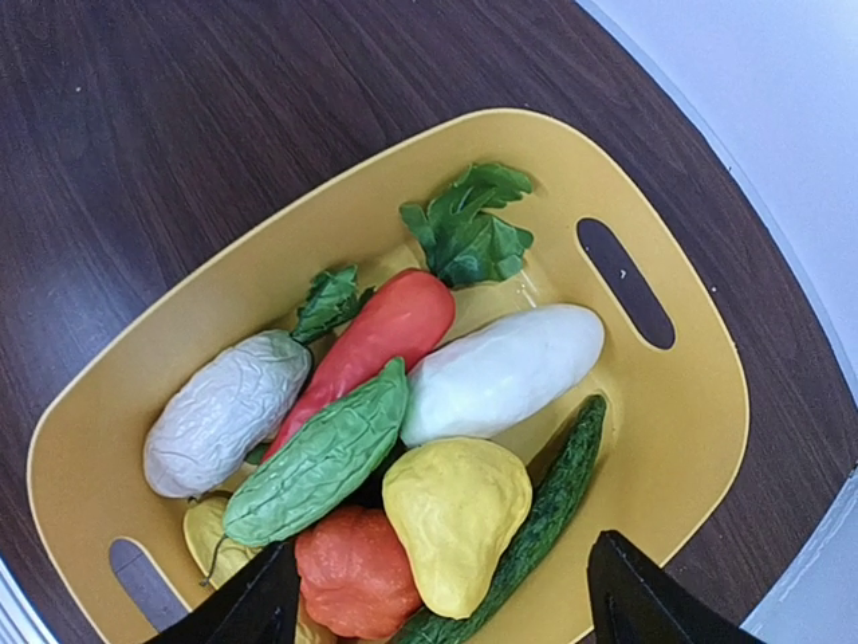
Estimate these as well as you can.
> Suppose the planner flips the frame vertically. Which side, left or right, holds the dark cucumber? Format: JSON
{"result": "right"}
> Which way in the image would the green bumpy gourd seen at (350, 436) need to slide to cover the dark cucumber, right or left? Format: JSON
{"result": "right"}
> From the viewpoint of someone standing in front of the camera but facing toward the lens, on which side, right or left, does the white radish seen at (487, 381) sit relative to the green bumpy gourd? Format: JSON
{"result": "left"}
